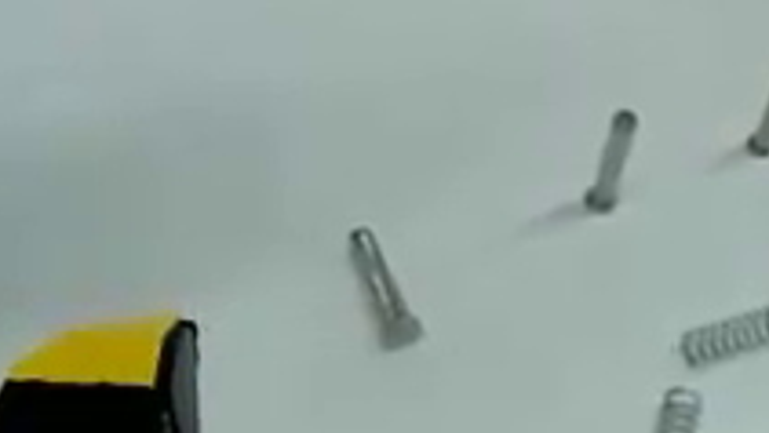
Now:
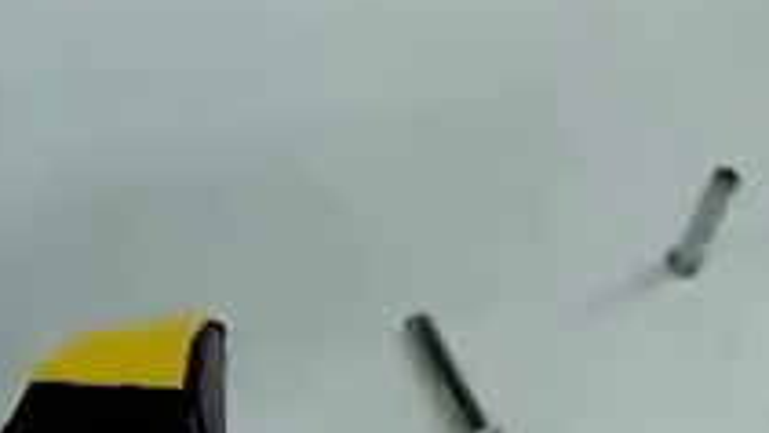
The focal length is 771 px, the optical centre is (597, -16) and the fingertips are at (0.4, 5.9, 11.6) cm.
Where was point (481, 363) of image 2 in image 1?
[410, 271]
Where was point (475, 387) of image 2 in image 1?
[403, 288]
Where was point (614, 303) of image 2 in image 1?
[536, 231]
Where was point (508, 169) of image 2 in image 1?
[452, 119]
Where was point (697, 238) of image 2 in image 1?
[609, 177]
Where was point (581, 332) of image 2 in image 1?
[504, 255]
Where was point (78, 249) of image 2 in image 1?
[78, 193]
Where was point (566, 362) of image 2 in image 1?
[489, 279]
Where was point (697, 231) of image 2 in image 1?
[608, 170]
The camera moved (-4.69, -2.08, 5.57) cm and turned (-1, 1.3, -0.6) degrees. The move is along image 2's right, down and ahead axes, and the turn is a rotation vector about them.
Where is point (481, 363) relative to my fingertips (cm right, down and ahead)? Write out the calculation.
Same point in image 1: (410, 271)
Lens distortion: too large to triangulate
Depth by eye ≈ 26.2 cm
Right of the camera ≈ -4.3 cm
Down from the camera ≈ 14.2 cm
Offset = (right, down, depth) − fingertips = (-4.3, 14.2, 26.2) − (0.4, 5.9, 11.6) = (-4.7, 8.3, 14.6) cm
Between the fingers? no
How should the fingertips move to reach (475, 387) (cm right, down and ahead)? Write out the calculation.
Same point in image 1: (403, 288)
Lens distortion: too large to triangulate
Depth by eye ≈ 25.3 cm
Right of the camera ≈ -4.5 cm
Down from the camera ≈ 14.8 cm
Offset = (right, down, depth) − fingertips = (-4.5, 14.8, 25.3) − (0.4, 5.9, 11.6) = (-4.9, 8.9, 13.7) cm
Between the fingers? no
